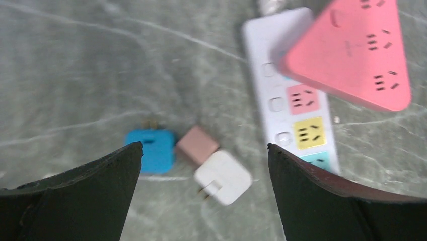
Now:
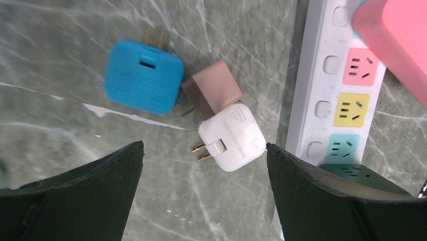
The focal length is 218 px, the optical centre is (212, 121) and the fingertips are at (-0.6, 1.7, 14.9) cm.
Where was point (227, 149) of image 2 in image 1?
[222, 186]
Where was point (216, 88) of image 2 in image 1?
[196, 145]
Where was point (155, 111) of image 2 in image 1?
[163, 171]
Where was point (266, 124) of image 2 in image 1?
[249, 160]
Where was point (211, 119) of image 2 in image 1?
[202, 167]
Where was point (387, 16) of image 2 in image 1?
[293, 65]
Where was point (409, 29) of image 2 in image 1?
[315, 68]
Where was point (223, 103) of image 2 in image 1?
[206, 154]
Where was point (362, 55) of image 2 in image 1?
[299, 90]
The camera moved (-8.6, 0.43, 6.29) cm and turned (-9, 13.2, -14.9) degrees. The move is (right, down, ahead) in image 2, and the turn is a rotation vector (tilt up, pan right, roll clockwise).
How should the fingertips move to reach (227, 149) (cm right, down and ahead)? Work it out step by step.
Same point in image 1: (222, 186)
Lens distortion: small
Without the rotation = (222, 186) rotated by (9, -13.2, 14.9) degrees = (160, 145)
Shift in x = 160 - 227 = -67 px
Pixels from centre = 160 - 212 = -52 px
Depth = (focal length * move right - pixels from centre * move ahead) / shift = (218 * (-8.6) - (-52) * 6.29) / (-67) = (-1874.8 - (-327.08)) / (-67) = -1547.72 / (-67) = 23.1 cm
Right of the camera = (x - centre x) * depth / focal length = (227 - 212) * 23.1 / 218 = 1.6 cm
Down from the camera = (y - centre y) * depth / focal length = (149 - 121) * 23.1 / 218 = 3.0 cm
Offset = (right, down, depth) - fingertips = (1.6, 3.0, 23.1) - (-0.6, 1.7, 14.9) = (2.2, 1.3, 8.2) cm
Is that point where the fingertips would close? no
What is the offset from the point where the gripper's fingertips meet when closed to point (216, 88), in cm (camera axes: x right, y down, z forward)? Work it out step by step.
Same point in image 1: (196, 145)
Lens distortion: small
Without the rotation = (196, 145) rotated by (9, -13.2, 14.9) degrees = (143, 99)
Shift in x = 143 - 216 = -73 px
Pixels from centre = 143 - 212 = -69 px
Depth = (focal length * move right - pixels from centre * move ahead) / shift = (218 * (-8.6) - (-69) * 6.29) / (-73) = (-1874.8 - (-434.01)) / (-73) = -1440.79 / (-73) = 19.7 cm
Right of the camera = (x - centre x) * depth / focal length = (216 - 212) * 19.7 / 218 = 0.4 cm
Down from the camera = (y - centre y) * depth / focal length = (88 - 121) * 19.7 / 218 = -3.0 cm
Offset = (right, down, depth) - fingertips = (0.4, -3.0, 19.7) - (-0.6, 1.7, 14.9) = (1.0, -4.7, 4.8) cm
Is that point where the fingertips would close? no
